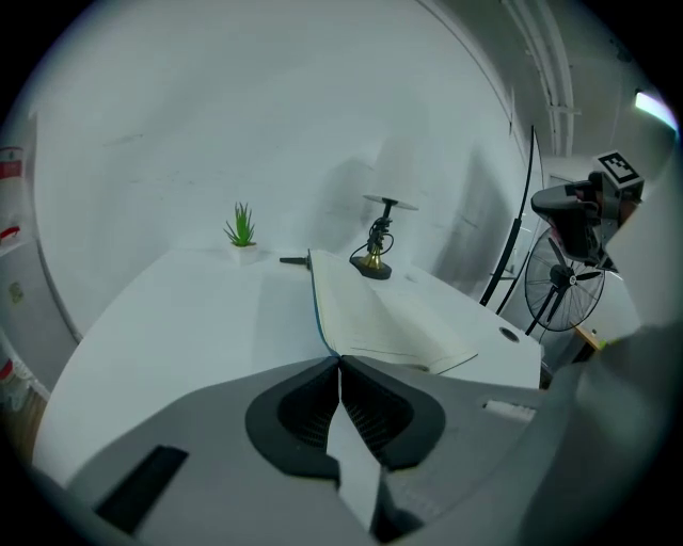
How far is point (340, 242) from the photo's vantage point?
0.53m

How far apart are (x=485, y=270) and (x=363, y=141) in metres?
1.75

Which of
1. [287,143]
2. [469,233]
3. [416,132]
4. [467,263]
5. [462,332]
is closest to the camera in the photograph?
[462,332]

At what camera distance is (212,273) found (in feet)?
0.87

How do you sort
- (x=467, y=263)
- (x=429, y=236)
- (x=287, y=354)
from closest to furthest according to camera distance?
(x=287, y=354)
(x=429, y=236)
(x=467, y=263)

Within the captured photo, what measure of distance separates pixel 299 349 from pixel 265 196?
0.38 meters

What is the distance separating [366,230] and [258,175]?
0.37m

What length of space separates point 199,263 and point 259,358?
0.28 metres

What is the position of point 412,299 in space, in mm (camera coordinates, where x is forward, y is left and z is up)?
(374, -172, -62)

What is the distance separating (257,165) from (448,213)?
85.0cm

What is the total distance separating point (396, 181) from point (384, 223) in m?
0.12

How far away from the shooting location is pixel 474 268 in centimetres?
117.8

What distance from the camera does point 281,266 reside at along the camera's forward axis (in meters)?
0.37

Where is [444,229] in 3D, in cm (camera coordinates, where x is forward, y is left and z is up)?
(75.1, -53.8, 23.3)

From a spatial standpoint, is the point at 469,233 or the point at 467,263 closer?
the point at 469,233

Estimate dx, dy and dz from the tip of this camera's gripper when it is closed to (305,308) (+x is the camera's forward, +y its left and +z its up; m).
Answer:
(0.140, 0.066, -0.002)

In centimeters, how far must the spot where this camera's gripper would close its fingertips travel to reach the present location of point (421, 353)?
15.5

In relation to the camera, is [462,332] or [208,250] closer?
[462,332]

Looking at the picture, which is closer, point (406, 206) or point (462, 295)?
point (406, 206)

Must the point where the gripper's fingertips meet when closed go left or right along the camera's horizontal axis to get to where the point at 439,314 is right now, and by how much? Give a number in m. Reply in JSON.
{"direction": "right", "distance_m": 0.217}

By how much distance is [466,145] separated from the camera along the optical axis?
1.891 feet

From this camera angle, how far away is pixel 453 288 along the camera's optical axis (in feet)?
1.74

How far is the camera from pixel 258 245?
41.5 cm

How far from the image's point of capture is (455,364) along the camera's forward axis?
20.1 centimetres

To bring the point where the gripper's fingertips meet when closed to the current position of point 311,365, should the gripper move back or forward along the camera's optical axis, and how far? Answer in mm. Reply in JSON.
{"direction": "back", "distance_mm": 24}

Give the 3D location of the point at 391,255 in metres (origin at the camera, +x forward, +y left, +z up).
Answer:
(0.654, -0.204, 0.077)

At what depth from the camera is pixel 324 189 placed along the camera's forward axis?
0.43m
